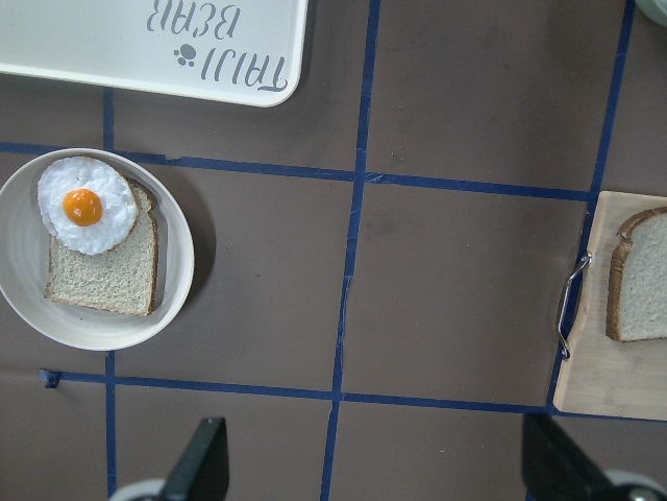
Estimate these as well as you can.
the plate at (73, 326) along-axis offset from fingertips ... 335 mm
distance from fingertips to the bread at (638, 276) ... 429 mm
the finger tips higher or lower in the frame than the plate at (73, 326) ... lower
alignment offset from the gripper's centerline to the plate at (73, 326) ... 284 mm to the left / 58 mm down
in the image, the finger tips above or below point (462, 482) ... above
